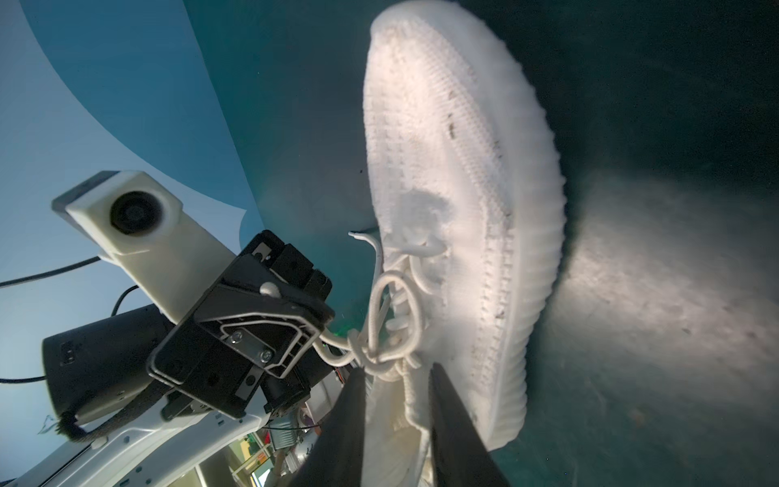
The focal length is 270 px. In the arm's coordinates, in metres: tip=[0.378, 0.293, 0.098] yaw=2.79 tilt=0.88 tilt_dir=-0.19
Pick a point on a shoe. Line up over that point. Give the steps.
Shoe: pixel (463, 168)
Spot straight below the gripper: (482, 297)
Error right in the picture ≈ -0.017 m
Error up in the picture ≈ 0.053 m
Picture right, in the arm's axes = (cos(yaw), sin(yaw)) = (cos(2.79), sin(2.79)) = (-0.939, 0.344)
Picture up, in the arm's axes = (-sin(yaw), cos(yaw)) = (-0.344, -0.939)
Move = error right × picture right + error up × picture up = -0.017 × (-0.939, 0.344) + 0.053 × (-0.344, -0.939) = (-0.002, -0.056) m
Target = tip + move = (0.378, 0.293) + (-0.002, -0.056) = (0.376, 0.237) m
Distance to move = √((-0.002)² + (-0.056)²) = 0.056 m
Already lined up (within 0.02 m)? 0.056 ≥ 0.02, so no
